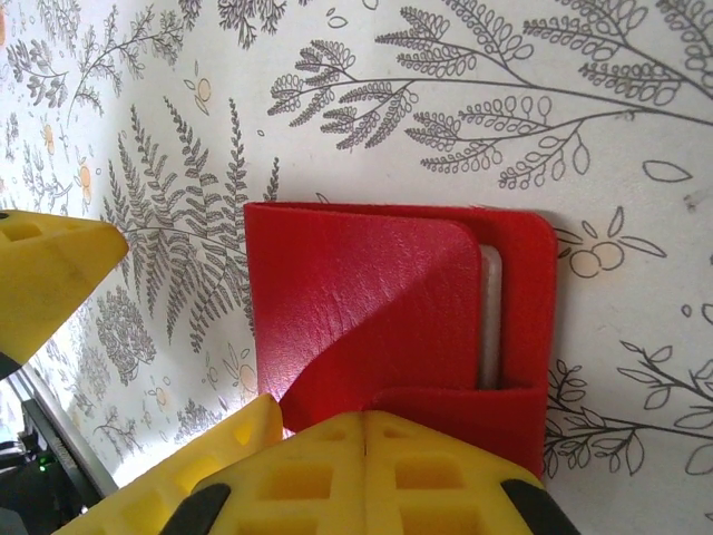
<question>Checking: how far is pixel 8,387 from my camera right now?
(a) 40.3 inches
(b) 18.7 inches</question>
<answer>(b)</answer>
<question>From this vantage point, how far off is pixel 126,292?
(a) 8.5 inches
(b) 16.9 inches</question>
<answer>(a)</answer>
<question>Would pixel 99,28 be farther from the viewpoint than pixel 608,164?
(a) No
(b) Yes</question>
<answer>(b)</answer>
